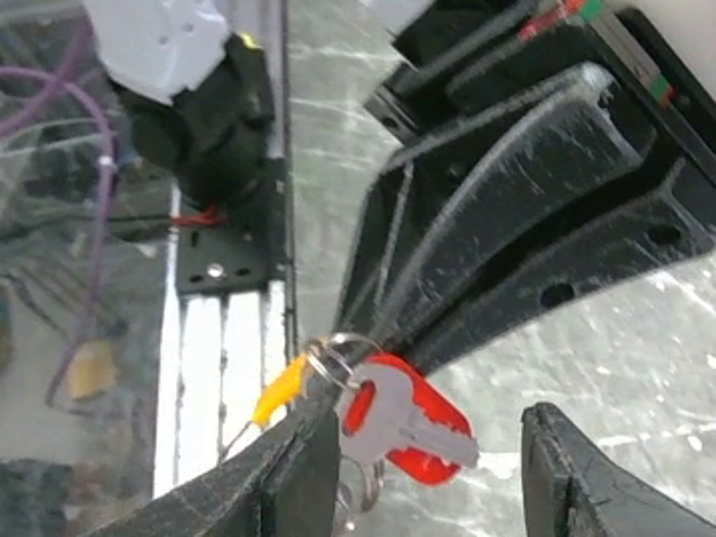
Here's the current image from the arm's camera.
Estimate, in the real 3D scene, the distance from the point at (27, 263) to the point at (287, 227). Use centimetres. Approx. 20.6 centimetres
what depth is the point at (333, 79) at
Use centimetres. Approx. 68.2 centimetres
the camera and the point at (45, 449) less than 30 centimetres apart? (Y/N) N
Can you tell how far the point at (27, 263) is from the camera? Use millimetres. Approx. 646 millimetres
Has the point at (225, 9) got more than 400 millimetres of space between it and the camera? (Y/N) Y
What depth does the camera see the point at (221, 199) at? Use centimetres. Approx. 61.2 centimetres
